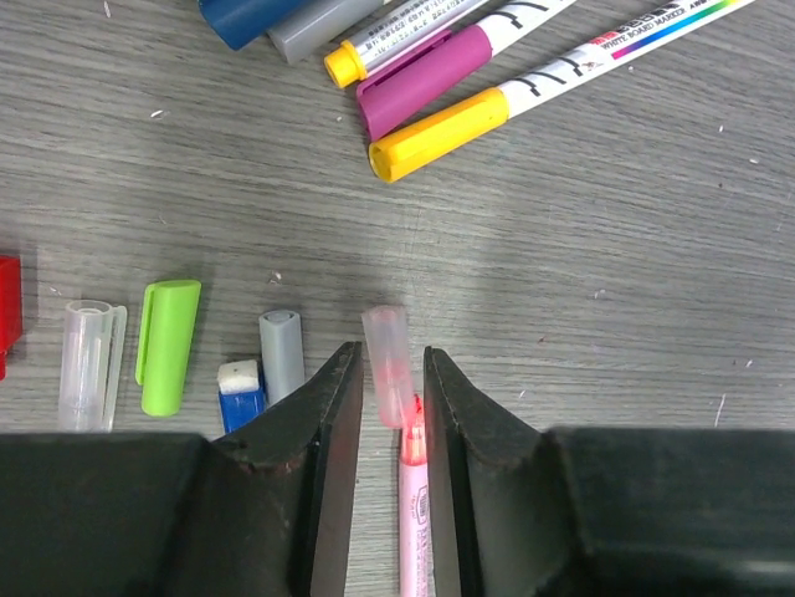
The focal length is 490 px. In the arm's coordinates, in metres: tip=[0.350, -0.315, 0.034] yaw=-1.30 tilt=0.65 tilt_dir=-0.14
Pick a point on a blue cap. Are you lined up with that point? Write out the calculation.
Blue cap: pixel (239, 21)
Where the gripper would land if lowered vertically: (386, 350)
Gap right in the image ≈ -0.038 m
Gap up in the image ≈ 0.087 m
Image right, in the arm's axes = (cos(yaw), sin(yaw)) = (cos(-1.30), sin(-1.30)) = (0.267, -0.964)
Image up, in the arm's axes = (-sin(yaw), cos(yaw)) = (0.964, 0.267)
Move = gap right × image right + gap up × image up = -0.038 × (0.267, -0.964) + 0.087 × (0.964, 0.267) = (0.074, 0.060) m
New position = tip + move = (0.350, -0.315) + (0.074, 0.060) = (0.424, -0.255) m
Length of the move = √(0.074² + 0.060²) = 0.095 m
Lined up (within 0.02 m)? 0.095 ≥ 0.02, so no
